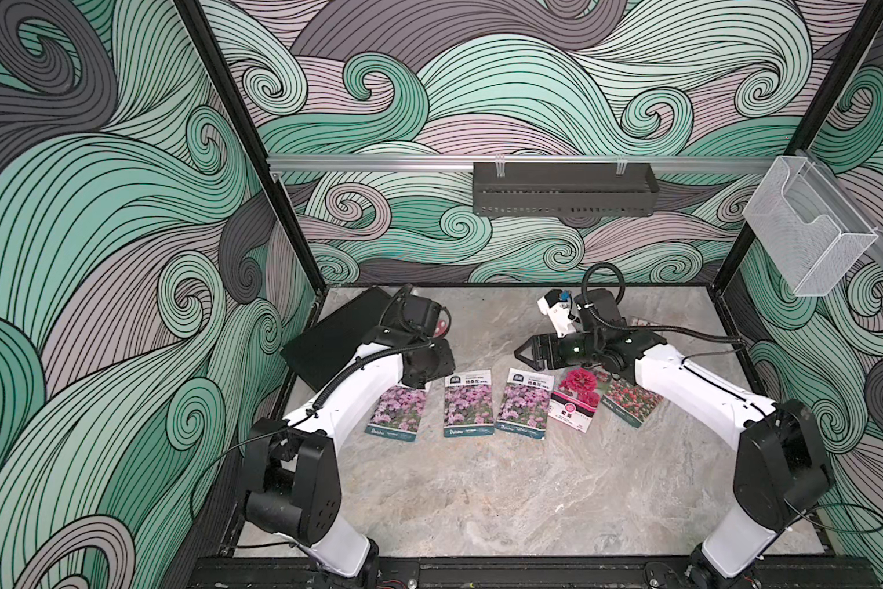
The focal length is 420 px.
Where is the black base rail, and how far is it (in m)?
(211, 584), 0.755 m
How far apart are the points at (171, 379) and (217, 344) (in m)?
0.129
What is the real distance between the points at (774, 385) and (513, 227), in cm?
76.5
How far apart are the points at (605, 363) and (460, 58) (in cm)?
65.1
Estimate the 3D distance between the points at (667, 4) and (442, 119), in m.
0.475
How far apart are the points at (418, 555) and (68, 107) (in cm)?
86.3
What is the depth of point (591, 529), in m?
0.812
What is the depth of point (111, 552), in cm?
60.8
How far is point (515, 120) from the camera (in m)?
0.905
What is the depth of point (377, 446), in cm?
92.2
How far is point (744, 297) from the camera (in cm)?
116.1
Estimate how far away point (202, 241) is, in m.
0.797
